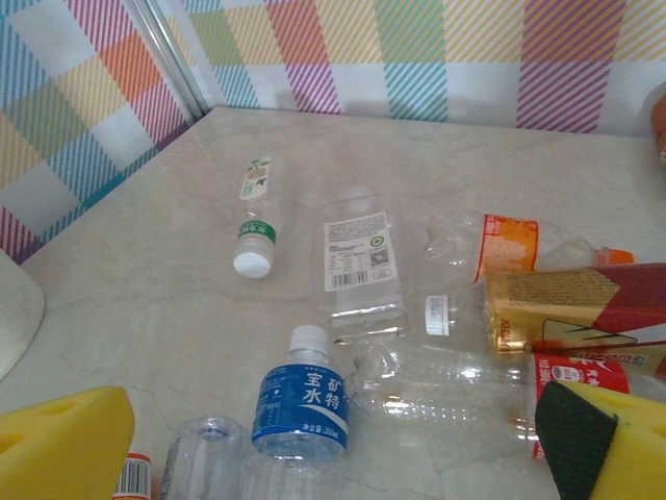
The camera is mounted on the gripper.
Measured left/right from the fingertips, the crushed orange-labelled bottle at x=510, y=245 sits 14.0 cm to the right.
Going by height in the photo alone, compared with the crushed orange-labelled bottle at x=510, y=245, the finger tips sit lower.
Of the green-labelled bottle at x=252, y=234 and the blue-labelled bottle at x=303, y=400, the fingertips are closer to the blue-labelled bottle.
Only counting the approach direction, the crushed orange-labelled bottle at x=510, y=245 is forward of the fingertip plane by 22.1 cm.
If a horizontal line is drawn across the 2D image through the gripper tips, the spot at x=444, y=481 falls below it.
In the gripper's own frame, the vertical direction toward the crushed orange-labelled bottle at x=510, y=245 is down.
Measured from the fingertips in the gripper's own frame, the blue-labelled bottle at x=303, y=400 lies 1.8 cm to the left, 12.9 cm down and 12.5 cm forward.
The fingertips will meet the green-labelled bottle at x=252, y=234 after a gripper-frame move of 8.0 cm to the left, 9.6 cm down and 31.3 cm forward.
